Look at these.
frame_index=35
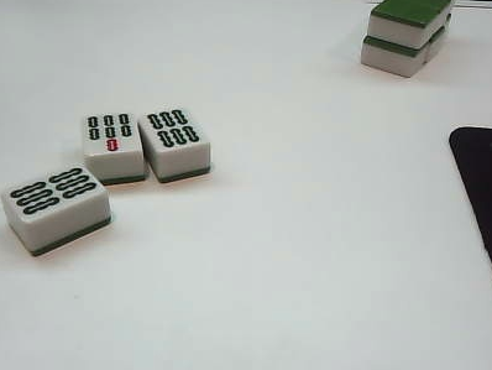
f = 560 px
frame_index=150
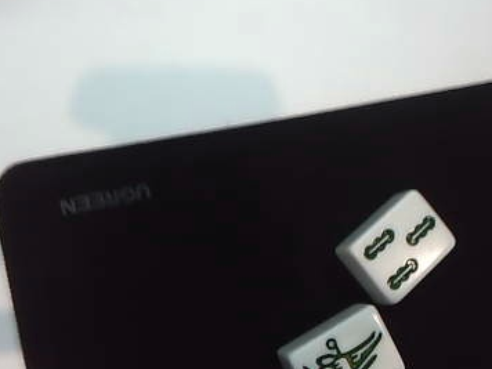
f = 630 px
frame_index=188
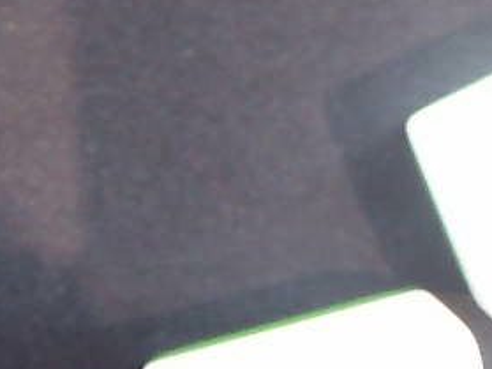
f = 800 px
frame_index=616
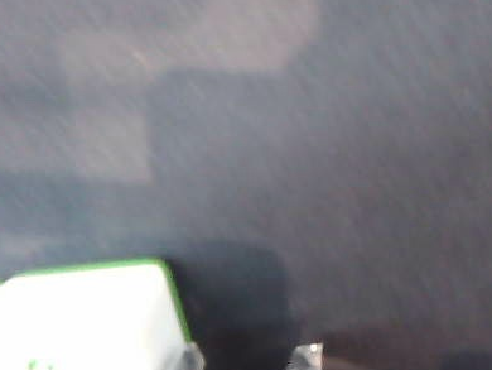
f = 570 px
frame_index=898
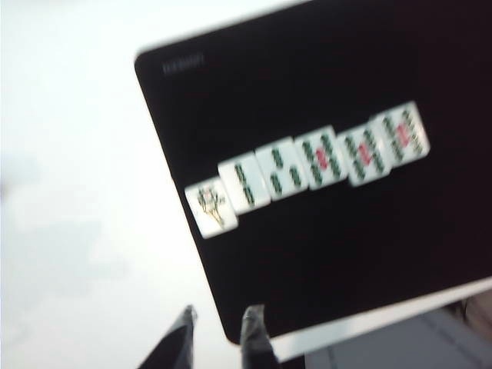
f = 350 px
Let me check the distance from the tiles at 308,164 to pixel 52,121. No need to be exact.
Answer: 225 millimetres
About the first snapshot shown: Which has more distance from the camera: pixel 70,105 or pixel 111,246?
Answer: Pixel 70,105
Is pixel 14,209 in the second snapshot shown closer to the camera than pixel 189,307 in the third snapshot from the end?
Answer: No
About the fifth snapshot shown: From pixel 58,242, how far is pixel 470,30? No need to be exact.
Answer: 403 millimetres
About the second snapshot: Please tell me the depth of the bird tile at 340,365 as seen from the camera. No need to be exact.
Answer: 255 millimetres
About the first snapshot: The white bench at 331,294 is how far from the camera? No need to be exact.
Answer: 264 millimetres
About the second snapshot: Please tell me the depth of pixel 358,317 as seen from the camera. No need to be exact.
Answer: 261 millimetres
